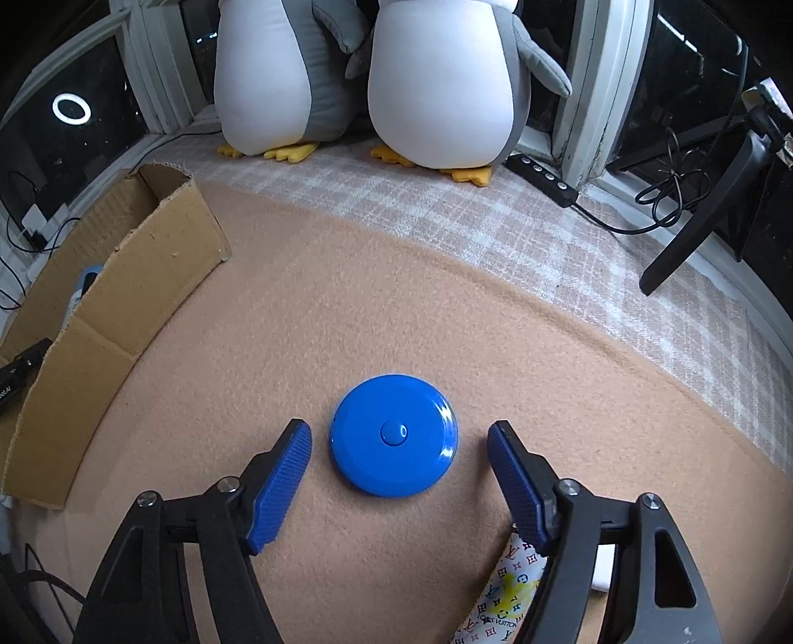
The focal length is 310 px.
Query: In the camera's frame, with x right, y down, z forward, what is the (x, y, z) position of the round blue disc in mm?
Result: (-1, 32, 114)
